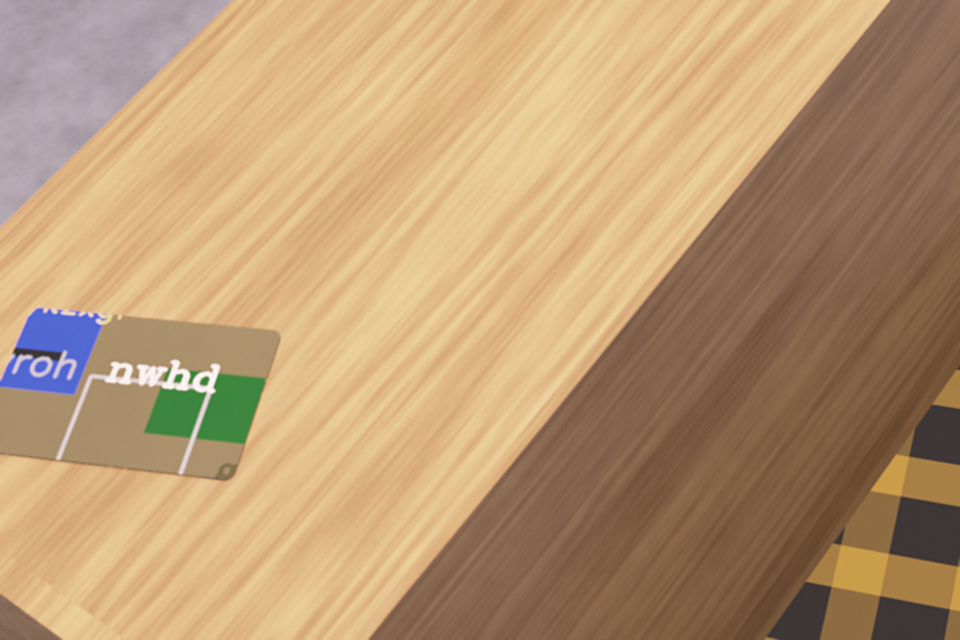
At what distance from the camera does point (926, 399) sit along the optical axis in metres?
0.877

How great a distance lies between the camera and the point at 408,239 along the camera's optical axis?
60.3cm

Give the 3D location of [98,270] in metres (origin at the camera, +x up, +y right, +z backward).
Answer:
(0.016, -0.123, -0.617)

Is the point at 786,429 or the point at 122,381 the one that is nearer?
the point at 122,381

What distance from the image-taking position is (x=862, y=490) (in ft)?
2.809

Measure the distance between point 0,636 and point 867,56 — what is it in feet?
1.131

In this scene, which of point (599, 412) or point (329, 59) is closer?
point (599, 412)

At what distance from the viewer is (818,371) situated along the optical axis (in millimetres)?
735

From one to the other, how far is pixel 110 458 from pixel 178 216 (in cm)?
9.3

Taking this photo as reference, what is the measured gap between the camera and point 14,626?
0.585m

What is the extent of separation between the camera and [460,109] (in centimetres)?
63.2

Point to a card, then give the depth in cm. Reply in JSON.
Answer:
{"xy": [134, 392], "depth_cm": 58.5}

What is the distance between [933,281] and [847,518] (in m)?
0.120

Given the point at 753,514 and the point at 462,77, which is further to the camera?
the point at 753,514

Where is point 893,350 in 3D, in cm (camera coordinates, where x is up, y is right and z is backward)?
(-1.3, 17.4, -80.2)

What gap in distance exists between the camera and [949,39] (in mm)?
692

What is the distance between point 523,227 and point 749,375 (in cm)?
12.2

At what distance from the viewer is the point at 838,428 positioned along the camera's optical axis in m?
0.787
